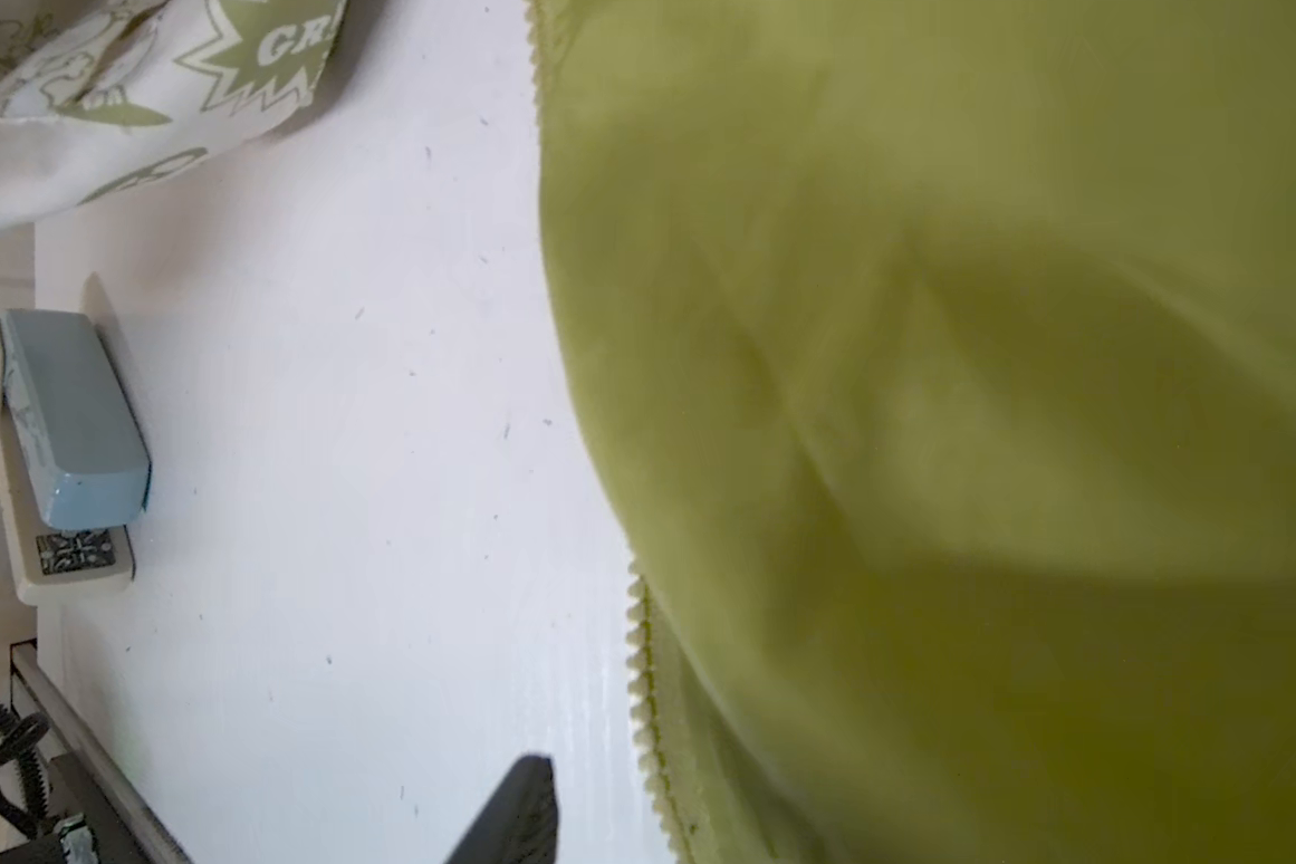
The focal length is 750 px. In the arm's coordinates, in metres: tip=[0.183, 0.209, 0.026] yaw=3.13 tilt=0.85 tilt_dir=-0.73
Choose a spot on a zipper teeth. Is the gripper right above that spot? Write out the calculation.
Zipper teeth: pixel (637, 643)
Where the gripper would land: (755, 766)
Error right in the picture ≈ -0.030 m
Error up in the picture ≈ 0.009 m
Picture right, in the arm's axes = (cos(yaw), sin(yaw)) = (cos(3.13), sin(3.13)) = (-1.000, 0.012)
Picture up, in the arm's axes = (-sin(yaw), cos(yaw)) = (-0.012, -1.000)
Move = error right × picture right + error up × picture up = -0.030 × (-1.000, 0.012) + 0.009 × (-0.012, -1.000) = (0.030, -0.009) m
Target = tip + move = (0.183, 0.209) + (0.030, -0.009) = (0.213, 0.200) m
Length of the move = √(0.030² + (-0.009)²) = 0.031 m
Lined up (within 0.02 m)? 0.031 ≥ 0.02, so no
